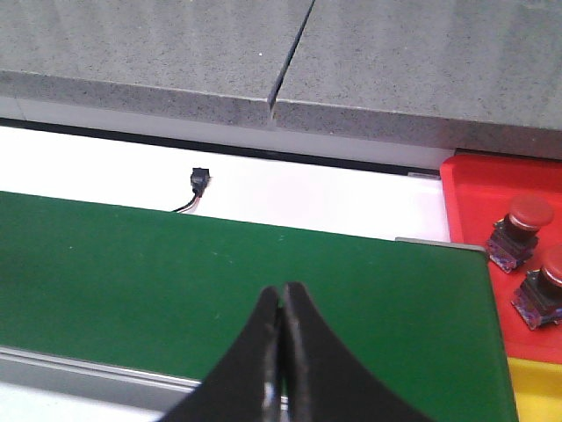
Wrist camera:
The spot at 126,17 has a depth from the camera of 26 in.
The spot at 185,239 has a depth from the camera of 15 in.
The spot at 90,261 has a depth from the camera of 14 in.
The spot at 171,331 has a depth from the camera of 13 in.
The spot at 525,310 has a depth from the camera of 15 in.
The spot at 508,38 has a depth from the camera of 24 in.
